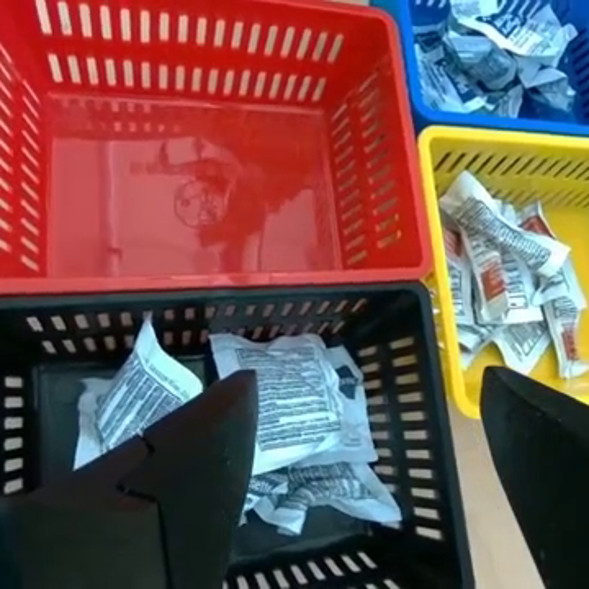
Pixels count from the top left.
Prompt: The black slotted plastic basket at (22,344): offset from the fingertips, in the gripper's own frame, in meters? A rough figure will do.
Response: It's 0.11 meters left, 0.02 meters down and 0.06 meters forward.

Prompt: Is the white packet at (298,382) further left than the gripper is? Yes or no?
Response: yes

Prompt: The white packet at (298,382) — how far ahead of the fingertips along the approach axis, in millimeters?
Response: Estimated 76 millimeters.

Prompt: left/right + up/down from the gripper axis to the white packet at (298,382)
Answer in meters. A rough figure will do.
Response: To line the gripper up with the white packet at (298,382) in its own frame, it should move 0.02 meters left and 0.04 meters down.

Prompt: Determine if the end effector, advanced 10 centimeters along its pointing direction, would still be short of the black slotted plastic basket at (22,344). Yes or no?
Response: no

